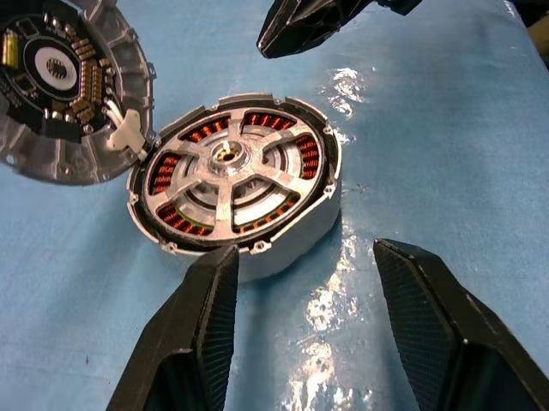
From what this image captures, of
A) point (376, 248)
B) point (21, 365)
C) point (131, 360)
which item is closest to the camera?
point (131, 360)

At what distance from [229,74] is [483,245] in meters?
0.194

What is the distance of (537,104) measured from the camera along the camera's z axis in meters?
0.186

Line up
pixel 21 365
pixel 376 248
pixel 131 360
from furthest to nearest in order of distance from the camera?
pixel 21 365, pixel 376 248, pixel 131 360

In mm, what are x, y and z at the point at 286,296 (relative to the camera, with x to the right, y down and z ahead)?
(5, 36, 146)

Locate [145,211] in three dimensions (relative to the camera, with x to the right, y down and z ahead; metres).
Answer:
(-0.055, -0.001, 0.146)

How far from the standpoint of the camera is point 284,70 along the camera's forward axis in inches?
9.29

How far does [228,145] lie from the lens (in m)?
0.158

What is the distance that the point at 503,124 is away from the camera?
181 mm

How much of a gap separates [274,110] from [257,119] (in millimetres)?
10

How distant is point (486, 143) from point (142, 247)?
186 mm

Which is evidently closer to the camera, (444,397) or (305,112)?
(444,397)

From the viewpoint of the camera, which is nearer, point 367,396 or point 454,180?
point 367,396

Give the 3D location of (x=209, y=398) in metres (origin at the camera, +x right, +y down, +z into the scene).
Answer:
(-0.013, 0.039, 0.070)

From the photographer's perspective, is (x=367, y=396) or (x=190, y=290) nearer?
(x=190, y=290)

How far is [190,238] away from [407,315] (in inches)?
3.32

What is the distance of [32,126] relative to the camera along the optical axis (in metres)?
0.122

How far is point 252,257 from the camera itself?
12.6 cm

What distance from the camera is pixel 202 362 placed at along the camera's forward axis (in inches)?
2.58

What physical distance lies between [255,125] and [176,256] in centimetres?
7.7

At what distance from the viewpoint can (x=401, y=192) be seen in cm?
16.6

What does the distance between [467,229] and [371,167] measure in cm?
5.4

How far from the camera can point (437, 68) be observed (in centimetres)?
21.5
